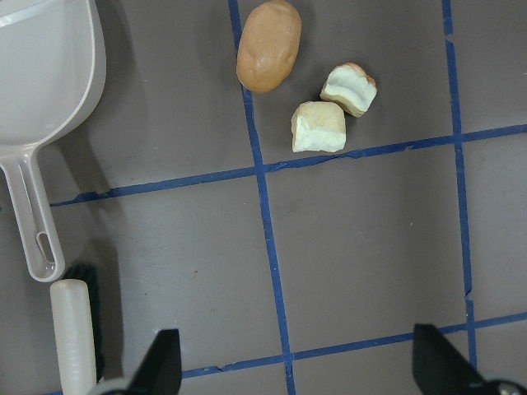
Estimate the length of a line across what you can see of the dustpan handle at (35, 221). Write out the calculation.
True size ≈ 12.8 cm
Edges: (17, 154), (51, 281)
Size in the image = √((51 − 17)² + (281 − 154)²) = 131 px
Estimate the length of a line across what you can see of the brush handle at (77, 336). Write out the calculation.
True size ≈ 3.8 cm
Edges: (55, 339), (92, 335)
Size in the image = √((92 − 55)² + (339 − 335)²) = 37 px
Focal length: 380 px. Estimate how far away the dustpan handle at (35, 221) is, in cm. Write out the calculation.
Depth = focal length × true size / size in the image = 380 × 12.8 / 131 = 37.1 cm
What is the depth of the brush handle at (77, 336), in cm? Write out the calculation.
Depth = focal length × true size / size in the image = 380 × 3.8 / 37 = 39.0 cm
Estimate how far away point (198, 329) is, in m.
0.47
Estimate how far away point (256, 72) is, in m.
0.38
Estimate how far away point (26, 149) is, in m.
0.38
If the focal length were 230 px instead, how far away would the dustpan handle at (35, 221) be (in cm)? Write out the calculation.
Depth = focal length × true size / size in the image = 230 × 12.8 / 131 = 22.5 cm
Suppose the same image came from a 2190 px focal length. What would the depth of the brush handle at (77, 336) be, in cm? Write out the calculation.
Depth = focal length × true size / size in the image = 2190 × 3.8 / 37 = 224.9 cm
